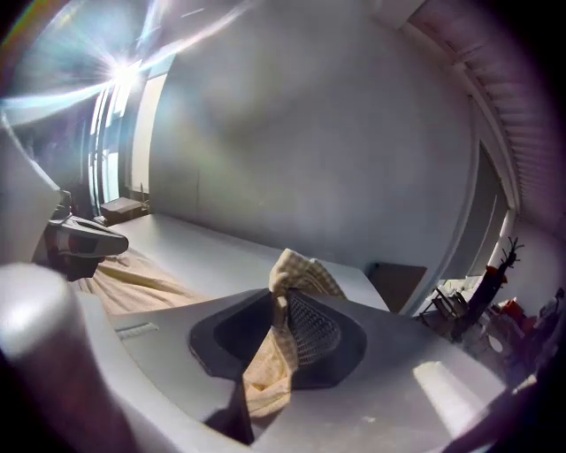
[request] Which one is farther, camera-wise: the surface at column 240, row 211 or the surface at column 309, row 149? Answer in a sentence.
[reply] From the camera's viewpoint, the farther of the surface at column 240, row 211 and the surface at column 309, row 149 is the surface at column 240, row 211.
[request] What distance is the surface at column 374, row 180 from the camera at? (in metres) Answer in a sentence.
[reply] The surface at column 374, row 180 lies at roughly 0.565 m from the camera.
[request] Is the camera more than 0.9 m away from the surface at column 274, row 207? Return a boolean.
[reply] False
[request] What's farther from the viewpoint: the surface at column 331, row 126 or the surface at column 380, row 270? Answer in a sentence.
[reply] Of the surface at column 331, row 126 and the surface at column 380, row 270, the one farther from the camera is the surface at column 380, row 270.
